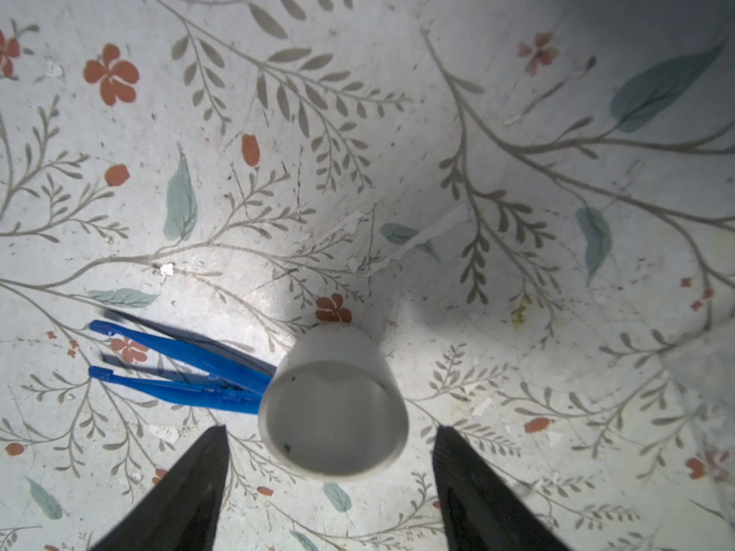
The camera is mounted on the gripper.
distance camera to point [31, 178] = 9.6 cm
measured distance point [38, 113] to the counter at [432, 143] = 13.2 cm
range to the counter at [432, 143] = 10.4 cm
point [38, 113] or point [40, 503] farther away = point [40, 503]
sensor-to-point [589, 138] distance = 10.7 cm
